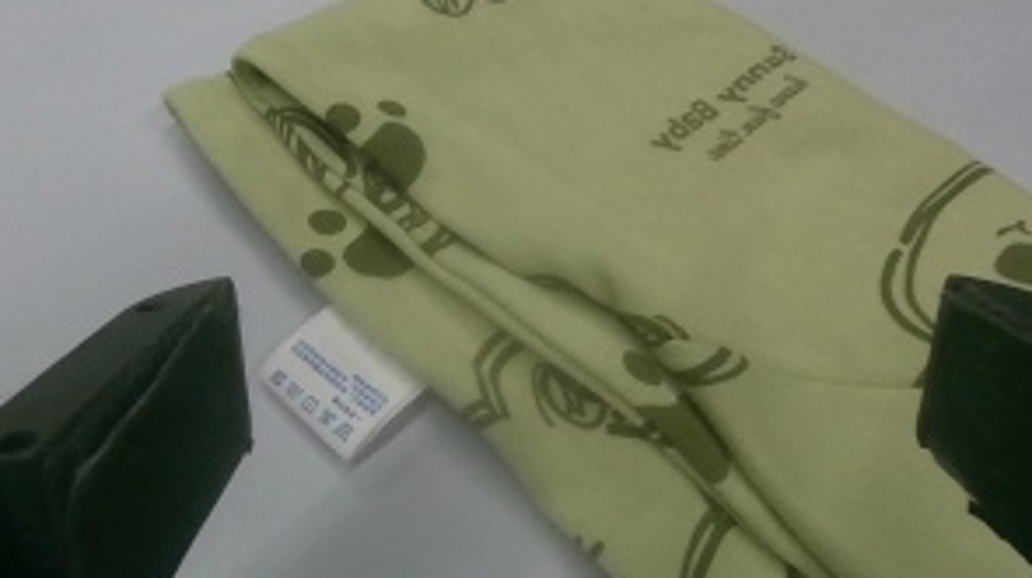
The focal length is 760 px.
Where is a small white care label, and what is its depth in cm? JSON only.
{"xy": [337, 380], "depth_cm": 14.1}
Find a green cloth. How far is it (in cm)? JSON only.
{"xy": [620, 218], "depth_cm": 15.2}
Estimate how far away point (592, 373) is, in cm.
13.7
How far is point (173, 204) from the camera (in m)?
0.165
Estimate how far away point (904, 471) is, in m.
0.127
